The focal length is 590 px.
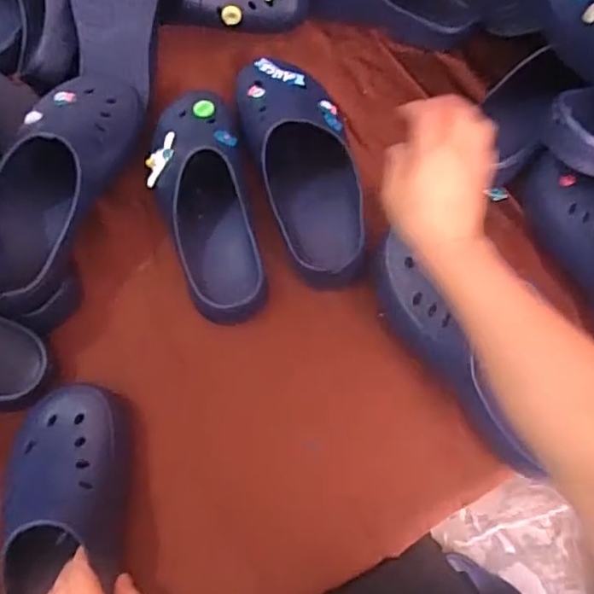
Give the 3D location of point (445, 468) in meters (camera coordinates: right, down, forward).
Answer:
(0.141, 0.162, 0.559)

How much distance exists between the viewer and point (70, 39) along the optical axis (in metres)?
0.775

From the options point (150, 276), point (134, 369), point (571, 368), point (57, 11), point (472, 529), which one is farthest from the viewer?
point (472, 529)

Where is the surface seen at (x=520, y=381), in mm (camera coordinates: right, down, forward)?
(154, 58, 408)

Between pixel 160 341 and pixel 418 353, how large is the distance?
0.274 m

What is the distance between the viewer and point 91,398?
564 mm

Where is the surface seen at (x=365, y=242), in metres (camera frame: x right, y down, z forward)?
(0.074, -0.058, 0.634)

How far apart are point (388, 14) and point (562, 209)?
385mm

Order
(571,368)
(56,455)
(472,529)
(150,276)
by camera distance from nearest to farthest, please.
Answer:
(571,368) < (56,455) < (150,276) < (472,529)

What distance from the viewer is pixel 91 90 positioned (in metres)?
0.667

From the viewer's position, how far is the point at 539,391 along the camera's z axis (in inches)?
15.59

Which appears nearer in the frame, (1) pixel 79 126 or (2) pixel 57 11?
(1) pixel 79 126

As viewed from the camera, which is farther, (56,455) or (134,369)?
(134,369)

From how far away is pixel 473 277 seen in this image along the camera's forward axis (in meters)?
0.435

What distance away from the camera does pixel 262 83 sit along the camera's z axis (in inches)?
27.74

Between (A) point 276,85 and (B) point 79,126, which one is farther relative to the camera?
(A) point 276,85

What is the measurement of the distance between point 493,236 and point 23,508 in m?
0.557

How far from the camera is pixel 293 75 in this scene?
0.716m

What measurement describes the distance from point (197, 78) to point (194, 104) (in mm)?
119

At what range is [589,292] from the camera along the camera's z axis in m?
0.609

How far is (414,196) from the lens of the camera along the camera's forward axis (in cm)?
46.7

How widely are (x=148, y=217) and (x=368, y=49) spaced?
1.227 ft

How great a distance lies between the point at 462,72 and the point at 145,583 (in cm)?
68.4
